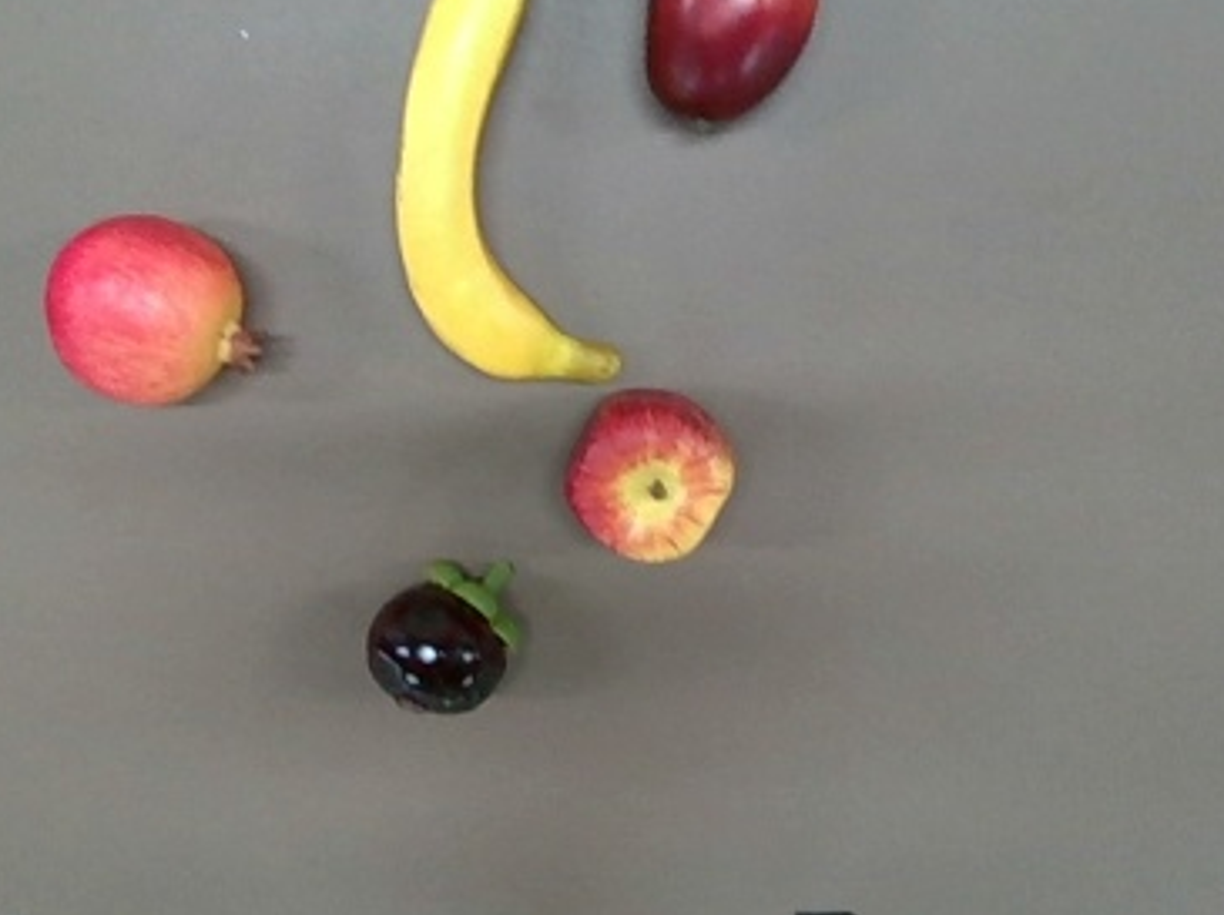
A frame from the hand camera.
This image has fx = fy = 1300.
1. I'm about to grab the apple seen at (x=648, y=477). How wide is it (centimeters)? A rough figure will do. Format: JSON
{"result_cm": 6}
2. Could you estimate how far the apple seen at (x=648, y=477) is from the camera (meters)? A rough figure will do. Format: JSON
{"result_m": 0.52}
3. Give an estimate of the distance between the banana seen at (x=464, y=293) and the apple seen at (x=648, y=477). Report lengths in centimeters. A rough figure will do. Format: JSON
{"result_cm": 11}
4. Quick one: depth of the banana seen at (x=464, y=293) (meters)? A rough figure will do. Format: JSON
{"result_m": 0.53}
